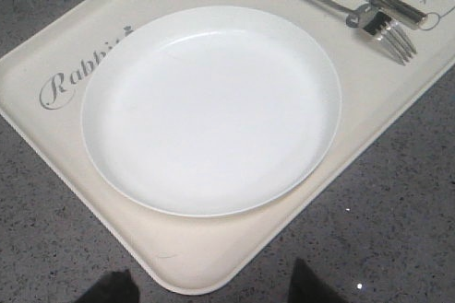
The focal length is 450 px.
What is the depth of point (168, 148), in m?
0.33
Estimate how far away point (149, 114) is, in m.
0.34
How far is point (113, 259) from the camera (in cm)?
29.7
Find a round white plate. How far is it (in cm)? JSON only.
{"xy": [212, 106], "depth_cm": 34.2}
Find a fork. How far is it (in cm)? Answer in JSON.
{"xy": [368, 17], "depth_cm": 36.6}
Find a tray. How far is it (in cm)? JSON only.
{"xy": [36, 85], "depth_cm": 37.3}
